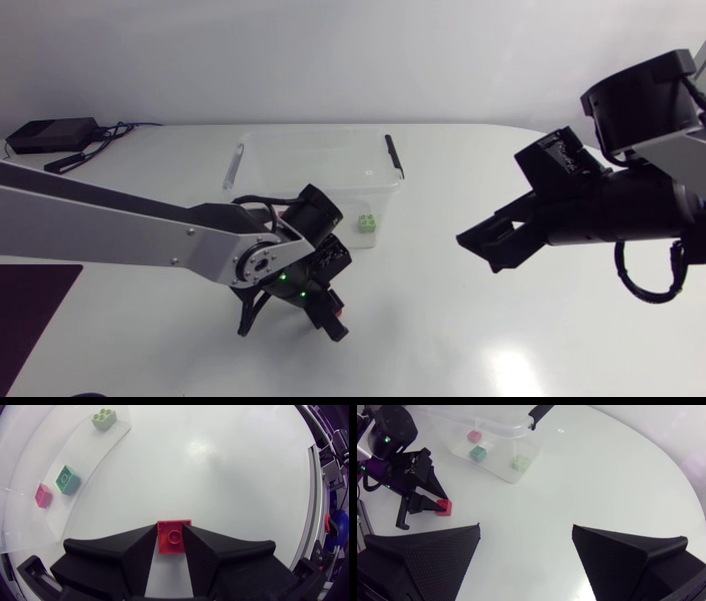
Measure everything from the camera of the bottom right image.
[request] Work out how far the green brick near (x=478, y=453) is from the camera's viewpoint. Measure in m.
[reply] Maybe 0.316 m.
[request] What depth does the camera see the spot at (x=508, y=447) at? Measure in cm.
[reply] 23.4 cm.
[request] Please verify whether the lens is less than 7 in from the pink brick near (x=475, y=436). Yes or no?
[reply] No.
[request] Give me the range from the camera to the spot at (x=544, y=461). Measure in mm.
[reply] Roughly 386 mm from the viewpoint.
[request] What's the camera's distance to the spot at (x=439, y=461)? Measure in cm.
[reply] I'd say 37.4 cm.
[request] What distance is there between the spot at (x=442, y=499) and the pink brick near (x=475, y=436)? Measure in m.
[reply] About 0.171 m apart.
